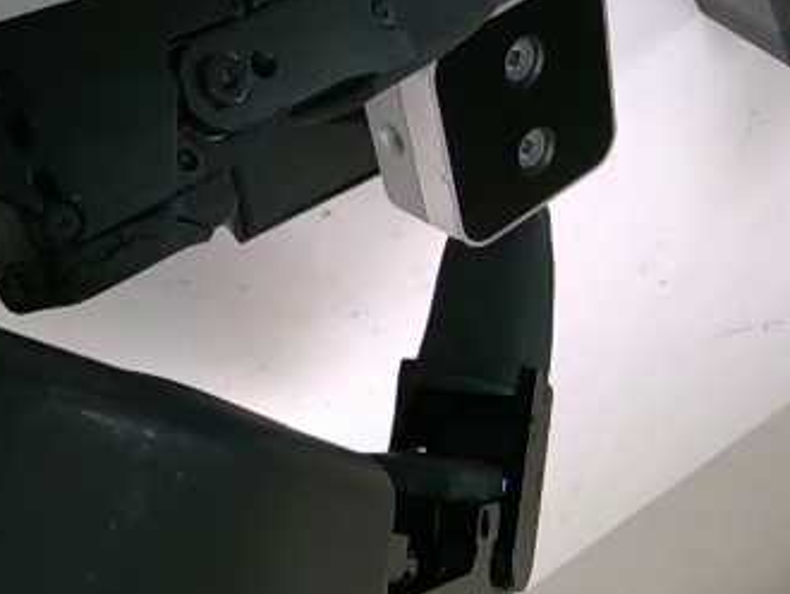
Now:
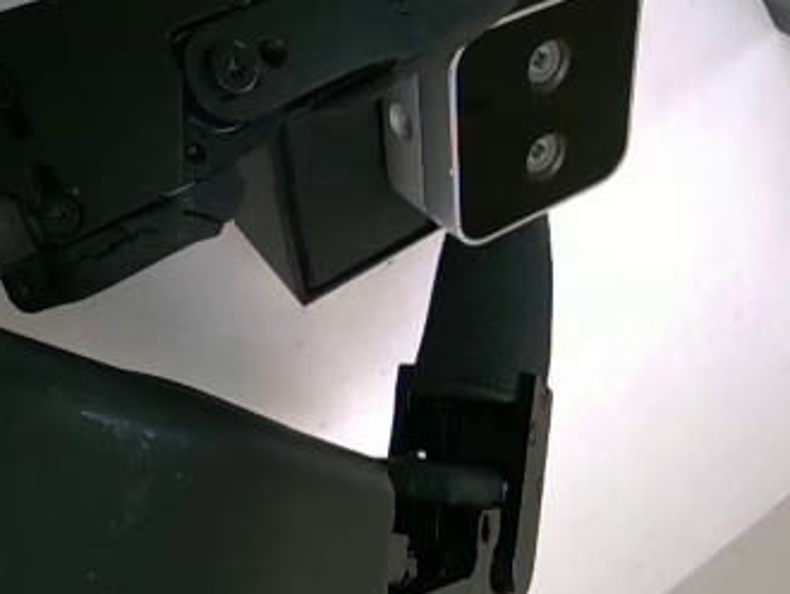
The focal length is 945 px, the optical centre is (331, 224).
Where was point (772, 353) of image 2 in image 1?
[697, 321]
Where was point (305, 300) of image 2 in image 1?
[243, 239]
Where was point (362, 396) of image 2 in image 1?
[300, 339]
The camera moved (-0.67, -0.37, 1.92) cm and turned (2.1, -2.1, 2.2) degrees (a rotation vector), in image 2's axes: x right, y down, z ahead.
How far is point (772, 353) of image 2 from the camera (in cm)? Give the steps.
Match in image 1: (697, 321)
Lens distortion: small
Corrected for the turn = (697, 321) rotated by (-2.1, 2.1, -2.2) degrees = (743, 343)
Shift in x = 743 - 772 = -29 px
Pixels from centre = 743 - 331 = 412 px
Depth = (focal length * move right - pixels from centre * move ahead) / shift = (945 * (-0.67) - 412 * 1.92) / (-29) = (-633.15 - 791.04) / (-29) = -1424.19 / (-29) = 49.1 cm
